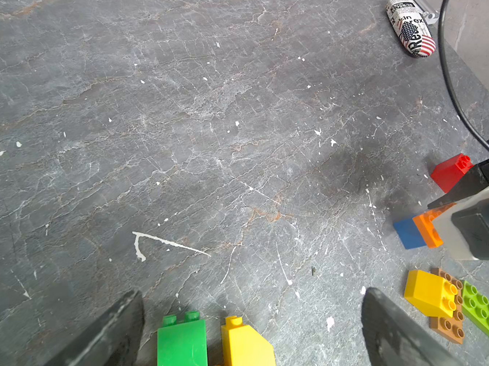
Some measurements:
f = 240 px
Is the blue block seen at (409, 235) right of the gripper or left of it?
Answer:
Right.
If the gripper were to line up with the green brick seen at (182, 339), would it shift left or right?
Answer:
Left.
If we only count the gripper's forward direction, how far is the blue block seen at (409, 235) from the fingertips? Give it in metres. No need to be exact.
Answer:
Approx. 0.15 metres.
How far is it, along the gripper's heading, from the fingertips to the green brick seen at (182, 339)? Give it in metres. No need to be exact.
Answer:
Approx. 0.03 metres.
In the camera on the hand, the green brick seen at (182, 339) is how much up or down from the gripper center line? Give it in metres. No need to be exact.
Answer:
Down: 0.08 metres.
